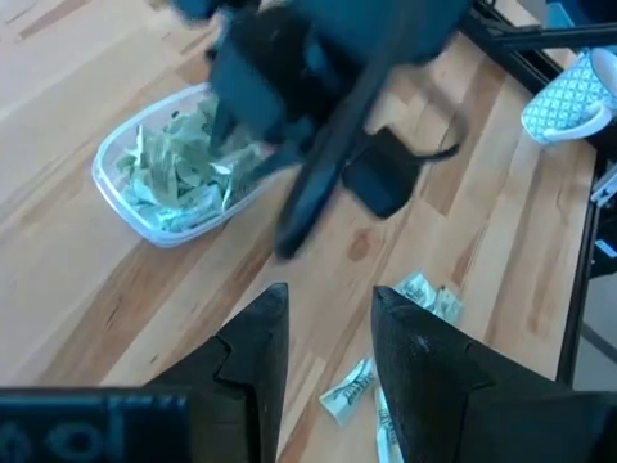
Let me know the depth of the surface at (454, 389). Use cm. Answer in a sentence.
It's about 6.8 cm away.
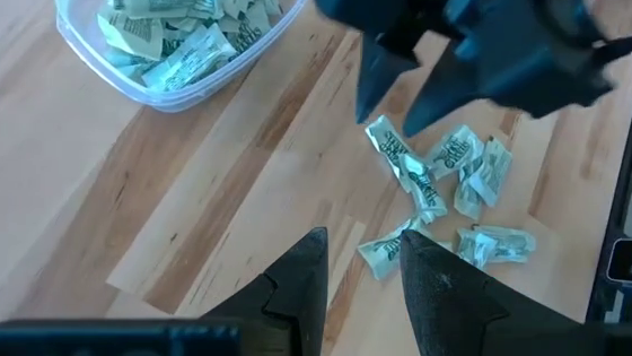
Let me know the depth of the surface at (289, 103). Use cm. Answer in a sentence.
It's about 27.5 cm away.
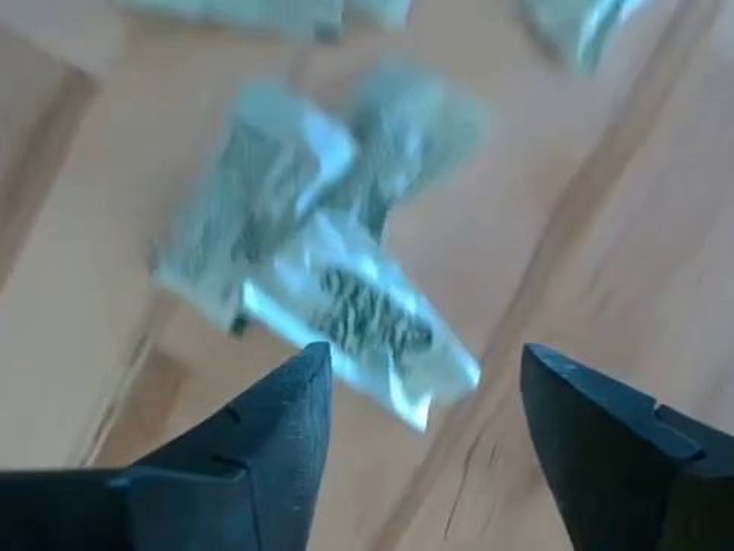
Let me know the depth of the surface at (675, 103). Use cm. Answer in a sentence.
It's about 12.8 cm away.
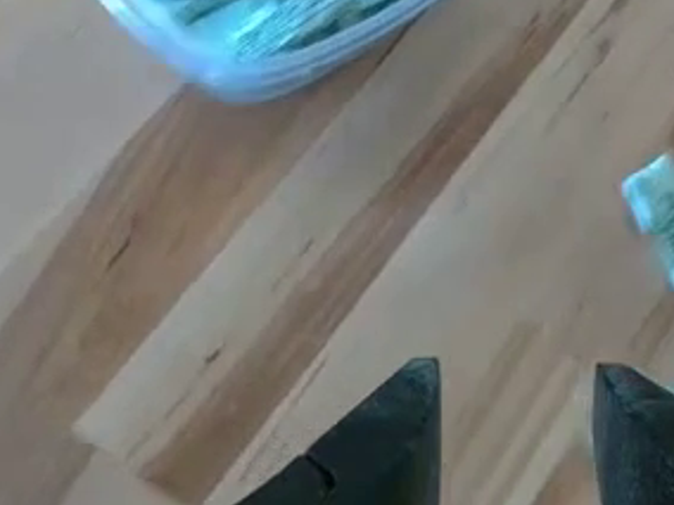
Let me know the depth of the surface at (630, 321). Use cm. Answer in a sentence.
It's about 26.7 cm away.
